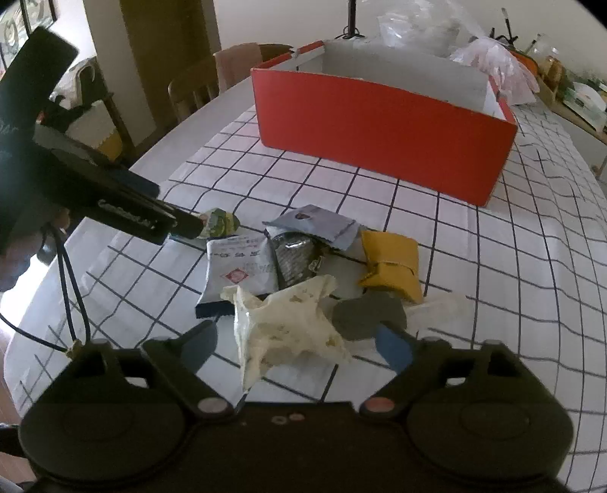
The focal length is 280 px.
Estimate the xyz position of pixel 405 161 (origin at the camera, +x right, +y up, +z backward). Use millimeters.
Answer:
(110, 98, -264)

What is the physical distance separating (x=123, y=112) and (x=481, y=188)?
2.17 meters

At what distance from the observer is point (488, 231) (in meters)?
0.24

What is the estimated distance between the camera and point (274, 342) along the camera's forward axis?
136 millimetres

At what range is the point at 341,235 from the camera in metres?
0.19

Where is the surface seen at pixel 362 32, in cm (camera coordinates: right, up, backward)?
(22.9, 79.8, -74.9)

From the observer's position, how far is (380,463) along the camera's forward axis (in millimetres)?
39

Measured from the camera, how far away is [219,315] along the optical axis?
20.0 centimetres

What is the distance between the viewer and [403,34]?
0.48 meters

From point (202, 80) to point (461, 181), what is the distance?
2.444ft

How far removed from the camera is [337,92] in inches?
9.21

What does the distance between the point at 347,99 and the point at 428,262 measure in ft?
0.55

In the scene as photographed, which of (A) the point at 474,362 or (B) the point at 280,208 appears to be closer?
(A) the point at 474,362

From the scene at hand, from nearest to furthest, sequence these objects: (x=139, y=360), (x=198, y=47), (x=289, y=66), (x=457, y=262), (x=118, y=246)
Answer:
(x=139, y=360) → (x=457, y=262) → (x=118, y=246) → (x=289, y=66) → (x=198, y=47)

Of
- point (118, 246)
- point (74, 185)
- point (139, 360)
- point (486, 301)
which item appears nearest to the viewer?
point (139, 360)

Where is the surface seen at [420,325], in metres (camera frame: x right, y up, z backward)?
(0.089, -0.049, -0.189)

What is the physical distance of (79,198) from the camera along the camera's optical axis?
110 millimetres

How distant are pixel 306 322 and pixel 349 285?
0.08 meters

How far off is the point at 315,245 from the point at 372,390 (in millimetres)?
101

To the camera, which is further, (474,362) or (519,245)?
(519,245)

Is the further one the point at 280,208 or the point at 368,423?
the point at 280,208

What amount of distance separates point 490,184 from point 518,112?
453 millimetres

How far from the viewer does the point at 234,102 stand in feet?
1.50
